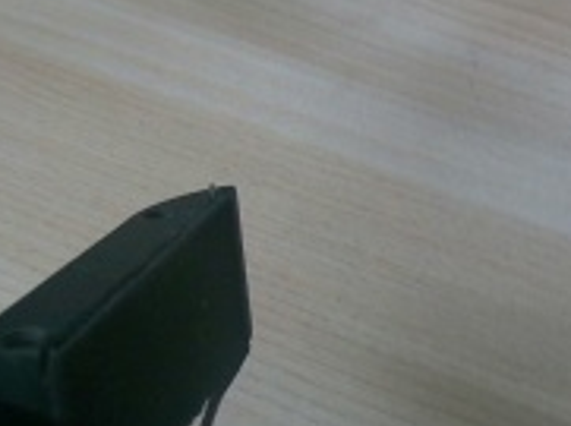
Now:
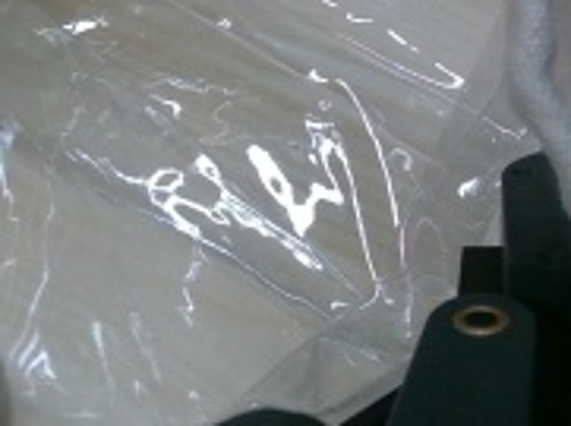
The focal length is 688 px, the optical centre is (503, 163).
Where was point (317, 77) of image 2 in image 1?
out of view
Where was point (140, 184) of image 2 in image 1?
out of view
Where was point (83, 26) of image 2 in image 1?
out of view
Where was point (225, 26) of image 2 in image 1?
out of view
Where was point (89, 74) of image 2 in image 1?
out of view
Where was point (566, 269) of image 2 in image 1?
on the gripper
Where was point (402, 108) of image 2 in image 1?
out of view
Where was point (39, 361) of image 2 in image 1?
out of view
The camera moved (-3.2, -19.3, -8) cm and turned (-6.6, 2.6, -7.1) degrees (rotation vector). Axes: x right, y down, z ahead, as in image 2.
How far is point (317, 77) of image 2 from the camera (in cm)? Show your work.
Match in image 1: out of view, so can't triangulate
Depth ~ 28.7 cm
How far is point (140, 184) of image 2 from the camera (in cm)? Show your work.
Match in image 1: out of view, so can't triangulate
Depth ~ 27.1 cm
